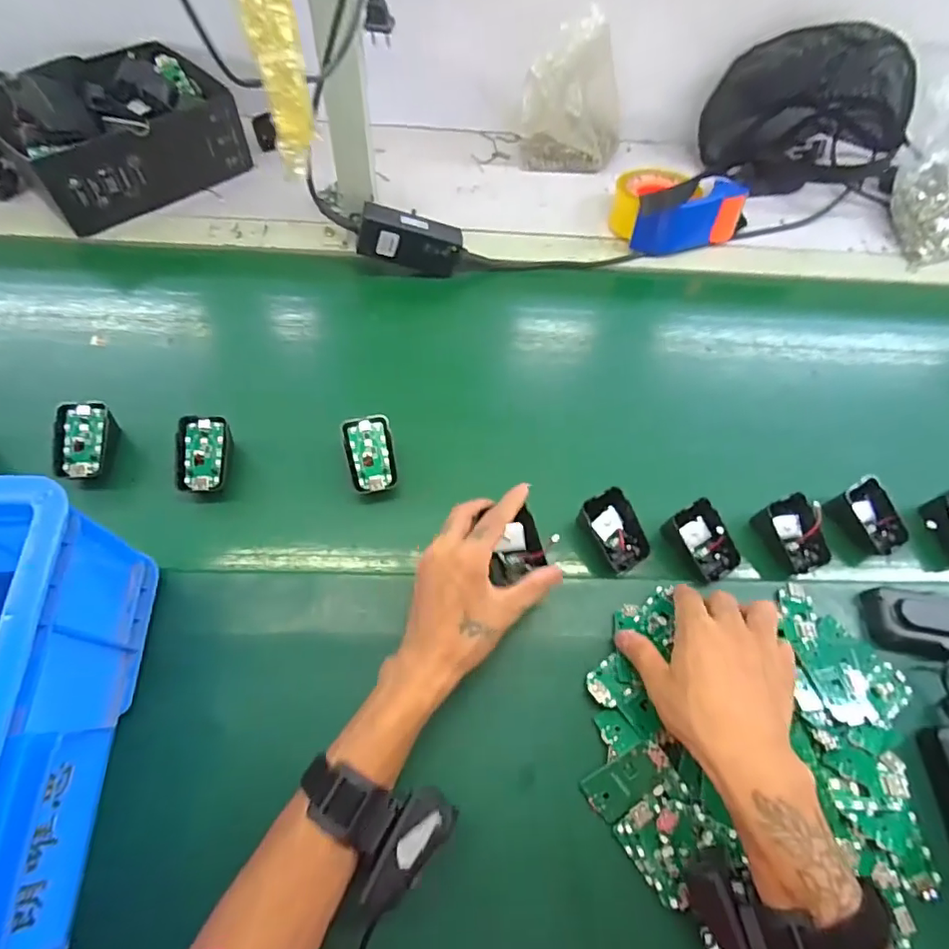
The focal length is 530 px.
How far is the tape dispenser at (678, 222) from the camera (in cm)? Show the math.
Endpoints: (610, 207), (740, 222)
Real size ≈ 16.5 cm
Size in pixels = √((740 − 610)² + (222 − 207)²) = 131 px
Depth = focal length × real size / size in pixels = 530 × 16.5 / 131 = 66.8 cm
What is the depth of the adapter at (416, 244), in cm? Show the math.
Endpoints: (359, 226), (461, 258)
Real size ≈ 12.1 cm
Size in pixels = √((461 − 359)² + (258 − 226)²) = 107 px
Depth = focal length × real size / size in pixels = 530 × 12.1 / 107 = 59.9 cm
